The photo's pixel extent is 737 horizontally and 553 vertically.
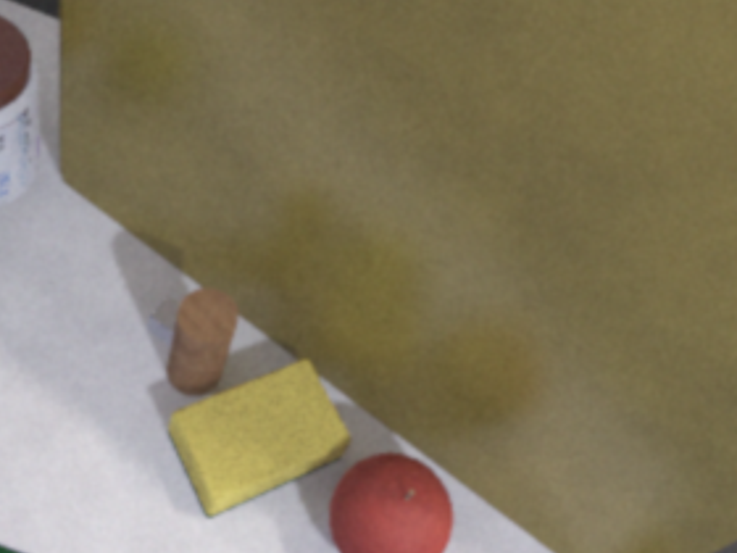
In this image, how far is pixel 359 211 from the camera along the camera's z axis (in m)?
0.52

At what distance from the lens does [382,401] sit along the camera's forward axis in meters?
0.64

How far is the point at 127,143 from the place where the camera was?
1.974 ft

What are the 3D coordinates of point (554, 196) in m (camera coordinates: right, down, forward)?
(0.078, -0.034, 0.433)

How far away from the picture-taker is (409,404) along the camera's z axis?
2.030ft

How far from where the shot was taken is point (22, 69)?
585mm

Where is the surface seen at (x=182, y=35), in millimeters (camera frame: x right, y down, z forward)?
(-92, -119, 502)

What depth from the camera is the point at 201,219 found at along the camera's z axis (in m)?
0.61

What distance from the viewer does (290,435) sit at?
60.4cm

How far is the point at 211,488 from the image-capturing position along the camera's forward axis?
0.58 metres

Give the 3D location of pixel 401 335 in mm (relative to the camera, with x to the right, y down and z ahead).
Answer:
(18, 32, 573)

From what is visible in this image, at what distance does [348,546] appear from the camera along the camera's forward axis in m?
0.57
